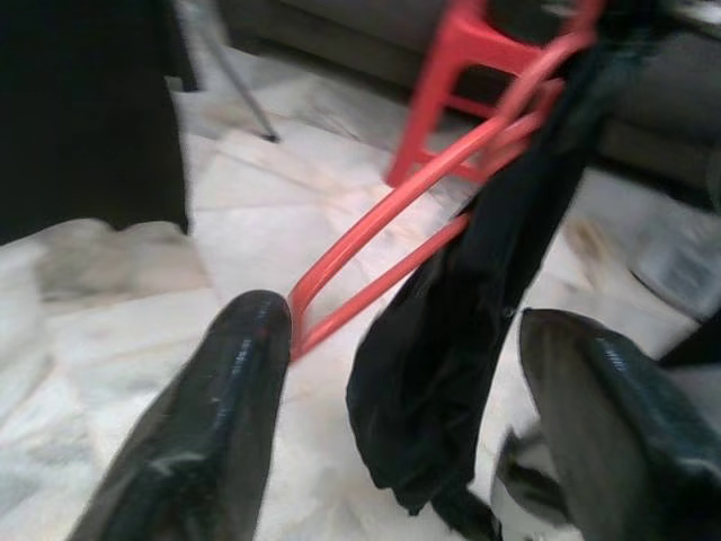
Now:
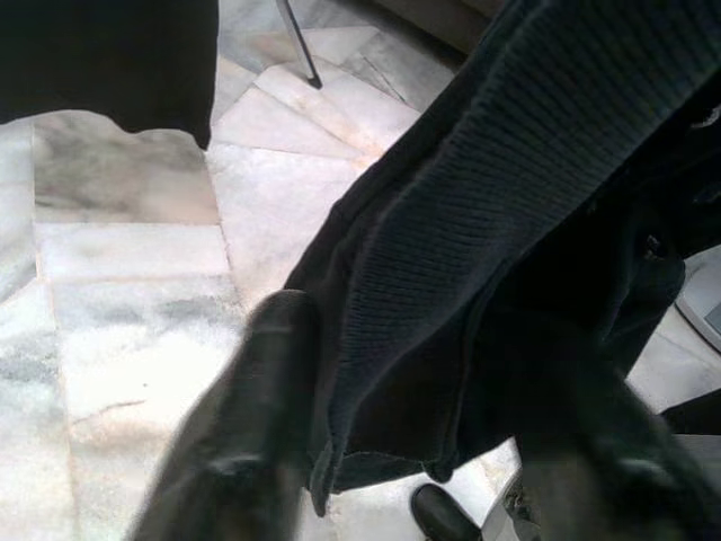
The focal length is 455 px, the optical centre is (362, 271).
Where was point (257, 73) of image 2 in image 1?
[217, 140]
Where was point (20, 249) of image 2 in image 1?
[36, 345]
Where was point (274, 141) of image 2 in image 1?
[245, 199]
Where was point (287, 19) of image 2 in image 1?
[233, 85]
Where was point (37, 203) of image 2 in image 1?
[44, 300]
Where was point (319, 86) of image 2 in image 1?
[276, 140]
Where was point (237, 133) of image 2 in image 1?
[210, 199]
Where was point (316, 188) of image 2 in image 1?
[291, 235]
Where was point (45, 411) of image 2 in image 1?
[88, 486]
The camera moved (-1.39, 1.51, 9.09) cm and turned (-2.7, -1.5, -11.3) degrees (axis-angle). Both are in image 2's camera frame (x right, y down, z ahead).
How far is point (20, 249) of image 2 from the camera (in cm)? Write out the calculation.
In image 1: (36, 345)
Lens distortion: small
With the camera's turn undone = (36, 345) rotated by (2.7, 1.5, 11.3) degrees = (49, 260)
Disparity in x = 49 - 20 = 29 px
Pixels from centre = 49 - 362 = -313 px
Depth = (focal length · move right - pixels from centre · move ahead) / disparity = (455 · (-1.39) - (-313) · 9.09) / 29 = (-632.45 - (-2845.17)) / 29 = 2212.72 / 29 = 76.3 cm
